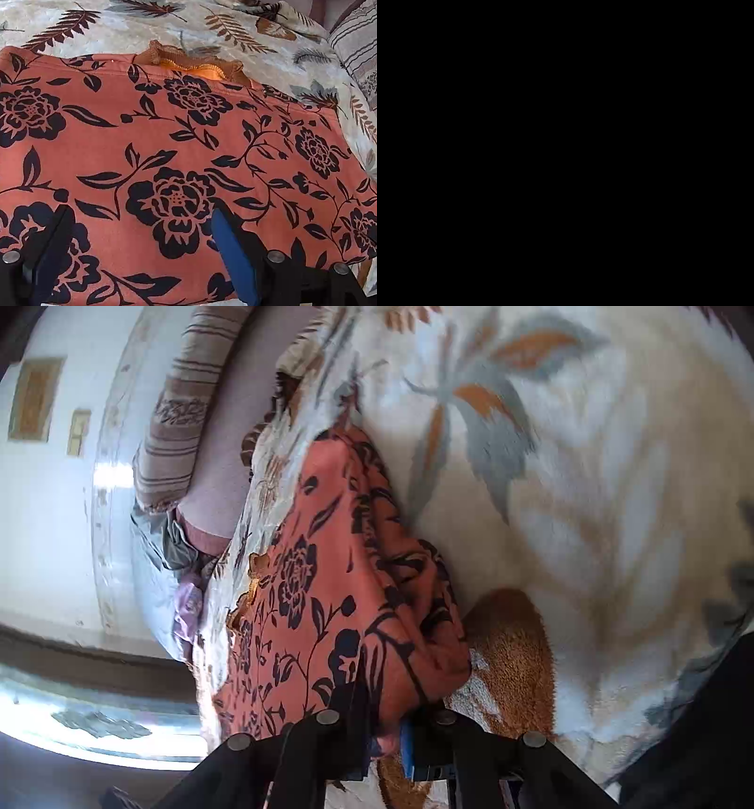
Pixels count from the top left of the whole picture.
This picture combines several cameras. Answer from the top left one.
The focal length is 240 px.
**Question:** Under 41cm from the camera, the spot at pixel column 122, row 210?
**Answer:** Yes

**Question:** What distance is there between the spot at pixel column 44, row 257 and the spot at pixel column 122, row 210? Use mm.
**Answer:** ~91mm

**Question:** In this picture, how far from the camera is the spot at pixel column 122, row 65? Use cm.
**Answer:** ~25.7cm

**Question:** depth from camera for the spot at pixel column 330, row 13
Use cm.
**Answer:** ~66.7cm

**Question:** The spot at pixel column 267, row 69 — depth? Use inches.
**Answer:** ~16.0in

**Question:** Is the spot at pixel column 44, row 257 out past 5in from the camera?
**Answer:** No

